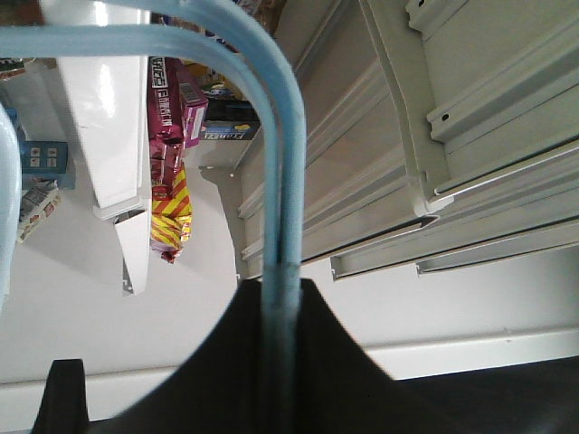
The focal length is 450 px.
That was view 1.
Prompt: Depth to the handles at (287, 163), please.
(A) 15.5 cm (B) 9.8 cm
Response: (B)

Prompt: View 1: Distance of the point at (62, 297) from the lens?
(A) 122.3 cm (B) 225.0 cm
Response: (A)

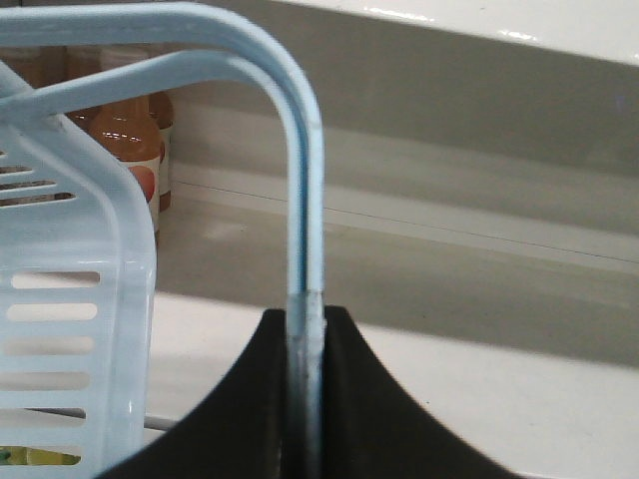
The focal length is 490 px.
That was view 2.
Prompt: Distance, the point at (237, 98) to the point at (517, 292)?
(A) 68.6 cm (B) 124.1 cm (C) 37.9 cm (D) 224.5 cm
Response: (C)

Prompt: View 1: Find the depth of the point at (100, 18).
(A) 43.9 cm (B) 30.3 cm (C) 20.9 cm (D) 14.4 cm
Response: (D)

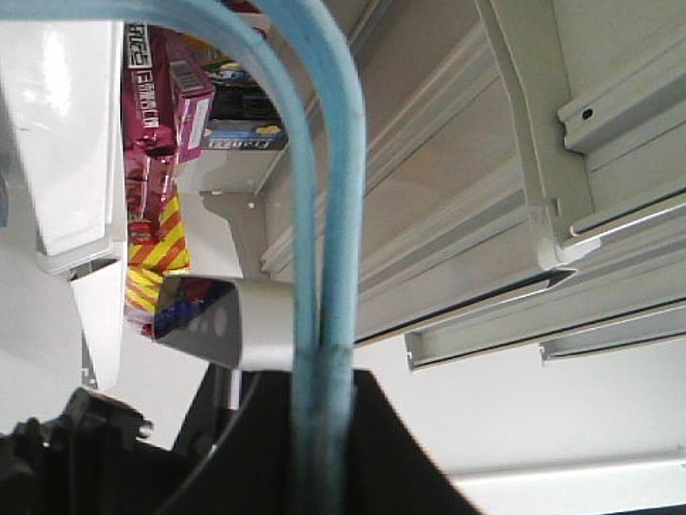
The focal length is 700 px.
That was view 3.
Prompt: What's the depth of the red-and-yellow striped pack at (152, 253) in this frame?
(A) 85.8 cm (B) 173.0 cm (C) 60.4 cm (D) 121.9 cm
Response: (C)

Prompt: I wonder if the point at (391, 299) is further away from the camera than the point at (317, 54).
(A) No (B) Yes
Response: (B)

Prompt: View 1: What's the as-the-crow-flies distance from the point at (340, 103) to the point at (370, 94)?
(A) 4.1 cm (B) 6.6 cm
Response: (B)

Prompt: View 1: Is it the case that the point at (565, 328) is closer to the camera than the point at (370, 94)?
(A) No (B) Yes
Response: (A)

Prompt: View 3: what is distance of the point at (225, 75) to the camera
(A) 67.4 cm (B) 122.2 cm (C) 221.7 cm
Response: (A)

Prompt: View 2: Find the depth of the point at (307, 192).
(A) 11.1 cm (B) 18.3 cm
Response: (A)

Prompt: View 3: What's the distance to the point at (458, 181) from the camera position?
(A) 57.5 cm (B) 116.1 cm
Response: (A)

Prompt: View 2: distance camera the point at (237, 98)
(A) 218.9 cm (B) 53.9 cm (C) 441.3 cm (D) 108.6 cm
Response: (B)

